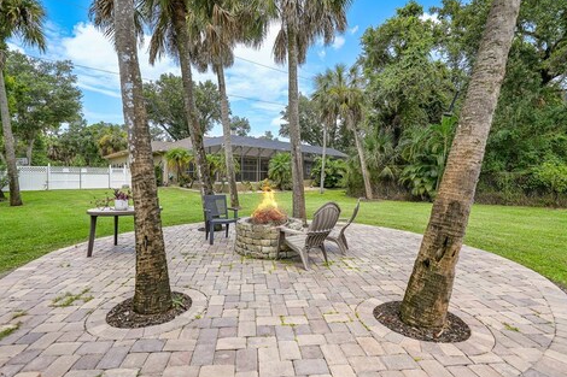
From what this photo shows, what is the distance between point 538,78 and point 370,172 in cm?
839

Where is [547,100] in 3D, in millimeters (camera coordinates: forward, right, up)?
(15259, 12905, 4358)

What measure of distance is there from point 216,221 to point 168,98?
96.5 feet

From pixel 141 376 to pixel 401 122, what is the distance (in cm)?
1811

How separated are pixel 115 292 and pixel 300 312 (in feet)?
7.27

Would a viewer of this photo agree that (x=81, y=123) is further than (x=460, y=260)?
Yes

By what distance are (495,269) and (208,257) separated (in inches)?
177

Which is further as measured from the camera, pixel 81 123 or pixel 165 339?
pixel 81 123

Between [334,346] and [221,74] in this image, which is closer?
[334,346]

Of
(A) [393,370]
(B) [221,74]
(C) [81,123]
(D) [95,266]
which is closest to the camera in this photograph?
(A) [393,370]

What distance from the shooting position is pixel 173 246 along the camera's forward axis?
5.65m

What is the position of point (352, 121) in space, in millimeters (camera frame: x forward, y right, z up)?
(16555, 3760, 3749)

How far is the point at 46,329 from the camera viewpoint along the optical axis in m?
2.62

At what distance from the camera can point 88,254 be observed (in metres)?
4.81

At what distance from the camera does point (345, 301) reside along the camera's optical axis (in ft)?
11.1

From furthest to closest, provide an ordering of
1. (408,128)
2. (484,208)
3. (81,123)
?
(81,123)
(408,128)
(484,208)

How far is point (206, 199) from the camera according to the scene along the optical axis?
20.8ft

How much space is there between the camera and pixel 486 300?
3.56m

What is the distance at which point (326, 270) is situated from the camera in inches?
176

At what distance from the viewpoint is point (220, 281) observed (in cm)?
393

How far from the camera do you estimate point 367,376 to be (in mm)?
2144

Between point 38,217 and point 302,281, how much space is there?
873cm

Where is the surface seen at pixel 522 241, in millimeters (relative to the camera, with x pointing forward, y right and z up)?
(6691, 5123, -1133)
